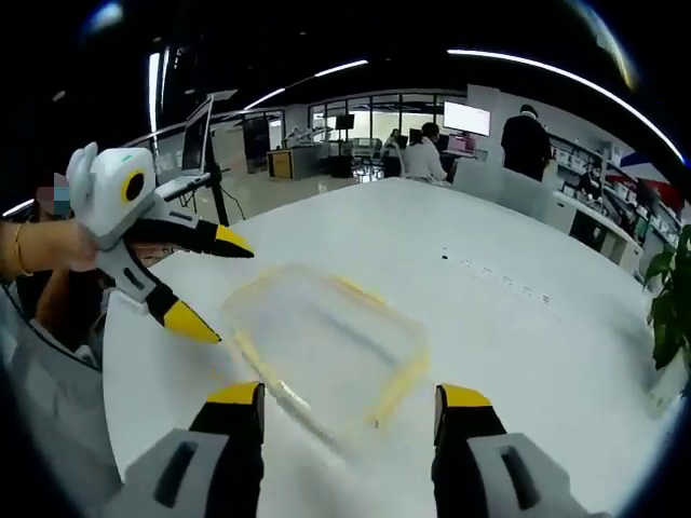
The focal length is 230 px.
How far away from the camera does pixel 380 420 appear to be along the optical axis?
0.167m

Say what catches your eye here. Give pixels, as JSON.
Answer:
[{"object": "clear container", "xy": [323, 340]}]

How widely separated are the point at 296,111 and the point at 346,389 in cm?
670.4

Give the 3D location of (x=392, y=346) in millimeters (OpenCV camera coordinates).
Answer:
(50, 77, 234)

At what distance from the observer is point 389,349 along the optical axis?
232 mm

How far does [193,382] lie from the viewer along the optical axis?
0.616 ft

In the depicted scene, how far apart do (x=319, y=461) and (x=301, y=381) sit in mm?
83

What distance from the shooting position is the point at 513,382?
0.176 meters

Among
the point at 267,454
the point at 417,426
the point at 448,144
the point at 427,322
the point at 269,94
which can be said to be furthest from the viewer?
the point at 269,94

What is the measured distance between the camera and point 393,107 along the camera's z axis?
4167 millimetres

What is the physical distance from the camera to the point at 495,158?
3.115m

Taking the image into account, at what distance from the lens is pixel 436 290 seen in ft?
1.018

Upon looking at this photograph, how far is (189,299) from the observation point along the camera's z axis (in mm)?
301

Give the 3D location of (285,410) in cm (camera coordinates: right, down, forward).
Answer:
(-5.5, 12.2, 17.5)

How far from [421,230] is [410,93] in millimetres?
5421

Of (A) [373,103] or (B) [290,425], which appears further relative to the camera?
(A) [373,103]

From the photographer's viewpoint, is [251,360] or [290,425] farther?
[251,360]

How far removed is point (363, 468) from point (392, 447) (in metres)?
0.031
